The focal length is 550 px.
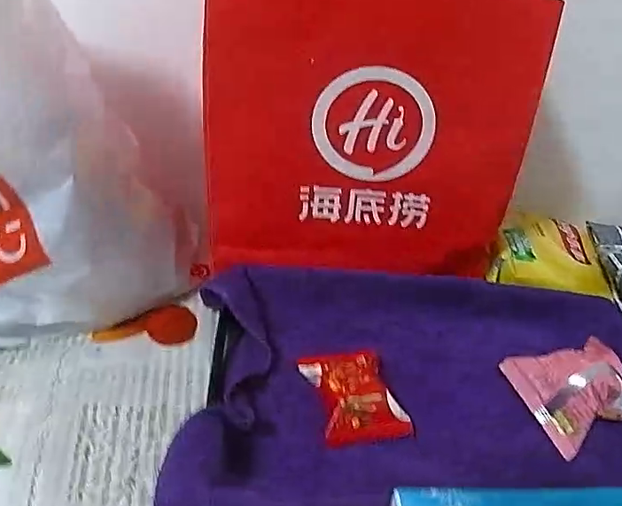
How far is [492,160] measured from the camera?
0.384 m

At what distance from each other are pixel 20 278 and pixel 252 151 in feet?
0.590

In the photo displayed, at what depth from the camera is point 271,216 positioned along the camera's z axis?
404 mm

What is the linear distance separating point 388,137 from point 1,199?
25.8cm

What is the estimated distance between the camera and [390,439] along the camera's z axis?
322mm

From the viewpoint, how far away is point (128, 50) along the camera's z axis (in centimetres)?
43.0

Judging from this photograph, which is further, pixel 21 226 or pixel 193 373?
pixel 193 373

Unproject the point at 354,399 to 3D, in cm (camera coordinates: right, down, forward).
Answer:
(2.7, 8.9, 32.4)

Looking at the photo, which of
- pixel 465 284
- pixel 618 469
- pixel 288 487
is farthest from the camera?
pixel 465 284

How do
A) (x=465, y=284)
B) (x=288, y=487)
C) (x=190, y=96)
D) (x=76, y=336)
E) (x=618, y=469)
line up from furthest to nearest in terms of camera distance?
(x=190, y=96), (x=465, y=284), (x=76, y=336), (x=618, y=469), (x=288, y=487)

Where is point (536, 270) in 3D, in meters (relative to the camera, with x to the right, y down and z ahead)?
(0.197, 0.008, 0.454)

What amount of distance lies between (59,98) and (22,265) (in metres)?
0.116

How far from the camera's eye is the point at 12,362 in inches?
14.22

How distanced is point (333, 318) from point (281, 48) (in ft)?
0.675

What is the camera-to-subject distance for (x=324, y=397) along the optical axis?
1.096 ft

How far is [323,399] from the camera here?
1.095 feet

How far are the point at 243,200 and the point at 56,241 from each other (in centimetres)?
13.5

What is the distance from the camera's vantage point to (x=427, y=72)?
0.349 metres

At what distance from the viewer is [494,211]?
1.334 ft

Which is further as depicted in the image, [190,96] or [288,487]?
[190,96]

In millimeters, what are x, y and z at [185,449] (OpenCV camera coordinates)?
(-66, 99, 263)

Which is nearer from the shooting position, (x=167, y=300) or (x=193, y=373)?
(x=193, y=373)

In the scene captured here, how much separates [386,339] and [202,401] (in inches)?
5.78
